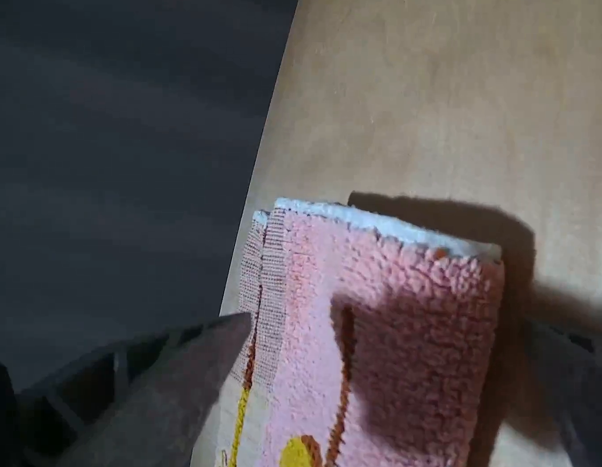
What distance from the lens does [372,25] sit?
0.227m

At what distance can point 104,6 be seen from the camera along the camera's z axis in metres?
0.743

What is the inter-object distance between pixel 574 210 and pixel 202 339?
0.320ft

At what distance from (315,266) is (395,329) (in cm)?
6.1

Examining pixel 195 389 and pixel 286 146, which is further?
pixel 286 146

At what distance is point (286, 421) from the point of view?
18.4 centimetres

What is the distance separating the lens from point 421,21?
18.4 cm

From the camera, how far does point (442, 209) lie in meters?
0.151

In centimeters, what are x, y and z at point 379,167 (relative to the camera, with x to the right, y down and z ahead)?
(3.4, -3.0, 19.5)

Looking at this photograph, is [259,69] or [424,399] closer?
[424,399]

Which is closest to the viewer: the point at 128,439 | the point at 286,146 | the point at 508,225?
the point at 128,439

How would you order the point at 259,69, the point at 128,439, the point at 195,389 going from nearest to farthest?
1. the point at 128,439
2. the point at 195,389
3. the point at 259,69

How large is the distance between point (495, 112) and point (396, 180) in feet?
0.183

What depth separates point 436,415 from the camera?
105 mm

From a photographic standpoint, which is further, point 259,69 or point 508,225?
point 259,69

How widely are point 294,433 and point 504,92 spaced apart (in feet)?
0.501

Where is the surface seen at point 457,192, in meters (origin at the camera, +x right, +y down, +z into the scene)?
(0.054, -0.014, 0.145)

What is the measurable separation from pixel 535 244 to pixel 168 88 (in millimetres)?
809

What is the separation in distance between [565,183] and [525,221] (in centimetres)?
1.6

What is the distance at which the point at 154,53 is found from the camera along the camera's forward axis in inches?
31.04

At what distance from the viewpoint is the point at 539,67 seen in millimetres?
119

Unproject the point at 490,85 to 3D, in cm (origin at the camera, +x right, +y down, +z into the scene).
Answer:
(6.5, -5.1, 13.8)

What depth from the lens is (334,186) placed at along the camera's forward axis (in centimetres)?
23.2
